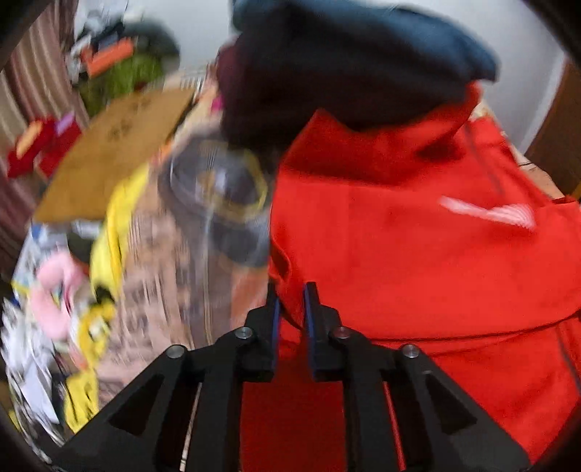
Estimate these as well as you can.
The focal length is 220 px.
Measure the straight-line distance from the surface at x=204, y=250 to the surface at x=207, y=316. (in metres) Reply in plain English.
Somewhere around 0.045 m.
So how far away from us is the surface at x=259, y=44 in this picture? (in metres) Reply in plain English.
I'd estimate 0.102 m.
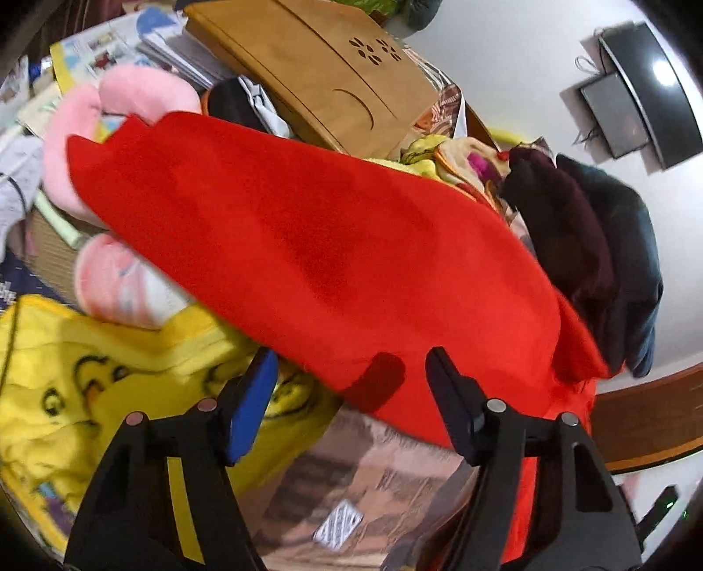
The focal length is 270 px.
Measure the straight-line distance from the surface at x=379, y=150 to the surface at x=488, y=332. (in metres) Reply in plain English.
Somewhere around 0.238 m.
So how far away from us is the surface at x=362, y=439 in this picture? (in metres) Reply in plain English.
I'd estimate 0.119 m.
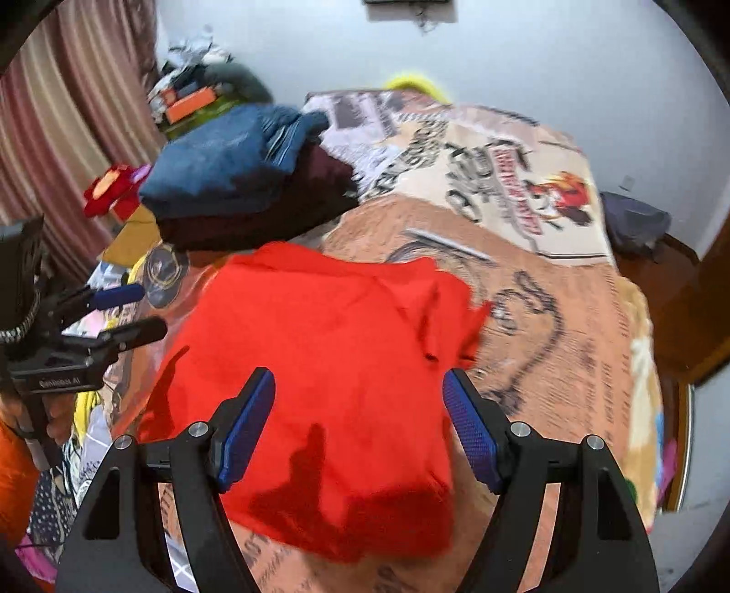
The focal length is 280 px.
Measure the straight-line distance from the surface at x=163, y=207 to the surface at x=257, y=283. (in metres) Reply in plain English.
Somewhere around 0.226 m.
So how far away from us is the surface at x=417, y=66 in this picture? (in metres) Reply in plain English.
I'd estimate 0.948 m.
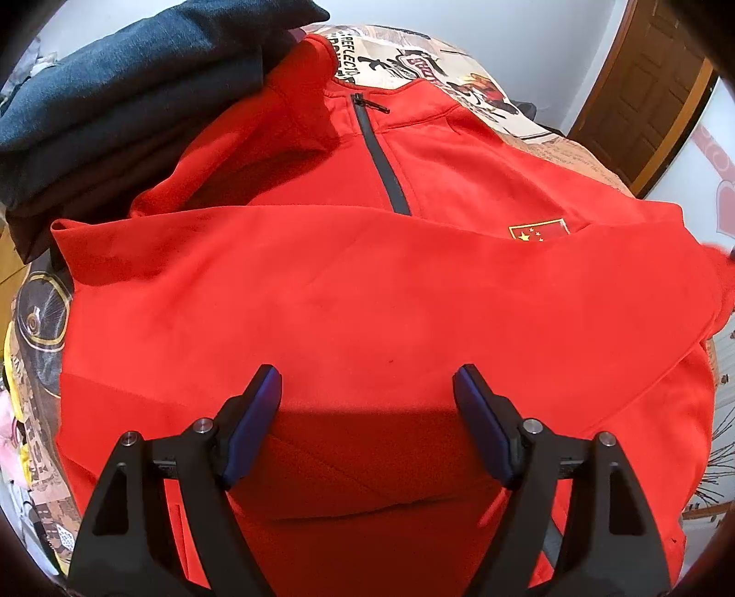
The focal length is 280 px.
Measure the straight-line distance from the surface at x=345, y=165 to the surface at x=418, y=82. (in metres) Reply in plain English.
Somewhere around 0.157 m.
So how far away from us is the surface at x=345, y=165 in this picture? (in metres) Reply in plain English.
I'd estimate 0.191 m.
